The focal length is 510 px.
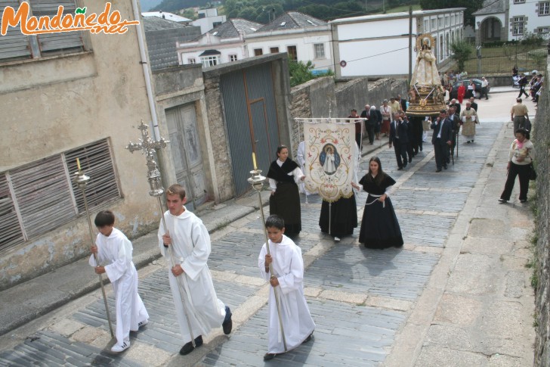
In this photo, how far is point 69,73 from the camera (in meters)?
9.27

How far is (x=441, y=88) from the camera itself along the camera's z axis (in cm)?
1748

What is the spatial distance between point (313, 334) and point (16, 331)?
4.26m

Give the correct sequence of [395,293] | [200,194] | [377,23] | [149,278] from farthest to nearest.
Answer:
1. [377,23]
2. [200,194]
3. [149,278]
4. [395,293]

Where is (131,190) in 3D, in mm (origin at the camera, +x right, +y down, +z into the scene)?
(-2971, 141, 10484)

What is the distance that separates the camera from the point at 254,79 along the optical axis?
1443 cm

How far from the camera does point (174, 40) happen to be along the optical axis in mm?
16766

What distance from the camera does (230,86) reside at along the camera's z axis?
13422mm

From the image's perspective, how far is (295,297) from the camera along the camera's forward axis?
20.0ft

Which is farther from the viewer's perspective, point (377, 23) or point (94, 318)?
point (377, 23)

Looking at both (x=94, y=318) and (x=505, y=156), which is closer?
(x=94, y=318)

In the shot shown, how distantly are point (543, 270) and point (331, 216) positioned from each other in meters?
4.46

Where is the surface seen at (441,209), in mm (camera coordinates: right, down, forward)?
(3759, 580, 11398)

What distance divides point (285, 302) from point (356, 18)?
42.2m

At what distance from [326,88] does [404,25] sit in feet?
88.4

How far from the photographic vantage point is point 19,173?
8438 millimetres

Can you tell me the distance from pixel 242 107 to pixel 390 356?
9.24 m

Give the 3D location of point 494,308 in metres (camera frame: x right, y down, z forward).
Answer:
(2.96, 1.68, 6.81)

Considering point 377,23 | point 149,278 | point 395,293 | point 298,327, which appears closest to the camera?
point 298,327

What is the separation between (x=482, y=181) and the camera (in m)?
13.6

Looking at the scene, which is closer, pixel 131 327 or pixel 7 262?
pixel 131 327

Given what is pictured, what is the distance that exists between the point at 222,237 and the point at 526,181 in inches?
261

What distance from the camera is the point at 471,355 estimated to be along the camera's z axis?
228 inches
